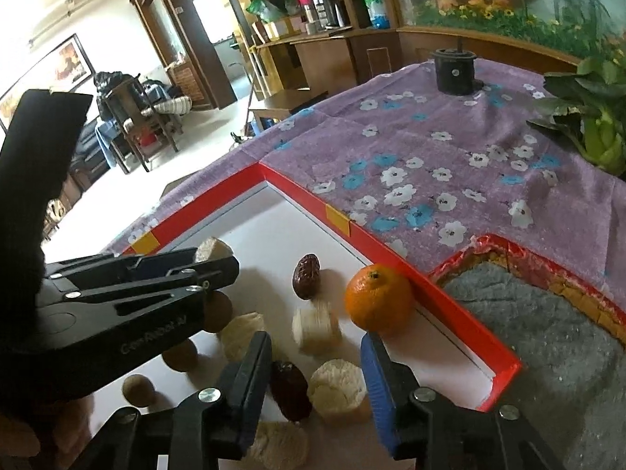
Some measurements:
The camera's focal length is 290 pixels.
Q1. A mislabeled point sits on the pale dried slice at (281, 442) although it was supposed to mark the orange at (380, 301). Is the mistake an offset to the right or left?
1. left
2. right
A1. 1

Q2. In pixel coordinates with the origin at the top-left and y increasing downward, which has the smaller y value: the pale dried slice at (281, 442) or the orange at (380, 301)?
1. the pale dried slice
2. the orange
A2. 2

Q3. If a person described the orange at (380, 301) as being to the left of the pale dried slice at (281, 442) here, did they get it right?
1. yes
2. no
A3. 2

